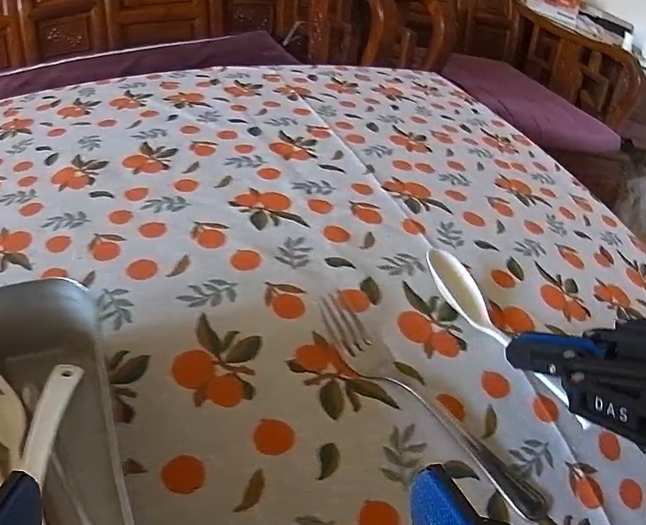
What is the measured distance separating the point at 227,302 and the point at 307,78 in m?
0.460

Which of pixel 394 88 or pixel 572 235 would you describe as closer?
pixel 572 235

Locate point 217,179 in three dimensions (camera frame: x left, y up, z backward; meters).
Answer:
(0.089, 0.074, -0.413)

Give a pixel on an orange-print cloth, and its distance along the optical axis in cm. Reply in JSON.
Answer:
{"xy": [229, 213], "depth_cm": 37.5}

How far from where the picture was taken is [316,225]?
37.8cm

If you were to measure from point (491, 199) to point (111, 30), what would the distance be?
1.071 meters

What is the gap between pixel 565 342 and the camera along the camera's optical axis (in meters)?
0.262

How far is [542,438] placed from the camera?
25.8 centimetres

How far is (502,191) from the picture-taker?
483mm

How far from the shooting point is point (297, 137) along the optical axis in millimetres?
498

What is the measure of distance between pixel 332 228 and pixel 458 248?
103 millimetres

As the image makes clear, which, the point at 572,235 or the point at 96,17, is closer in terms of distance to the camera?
the point at 572,235

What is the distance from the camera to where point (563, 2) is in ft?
4.798

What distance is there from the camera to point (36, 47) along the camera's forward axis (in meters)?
1.018

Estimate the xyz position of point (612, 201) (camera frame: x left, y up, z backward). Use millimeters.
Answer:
(-851, 207, -1243)

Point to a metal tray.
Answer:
[102, 403]

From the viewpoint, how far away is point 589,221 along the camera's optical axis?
481 mm

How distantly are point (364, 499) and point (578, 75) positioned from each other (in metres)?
1.456

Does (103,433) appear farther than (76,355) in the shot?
No
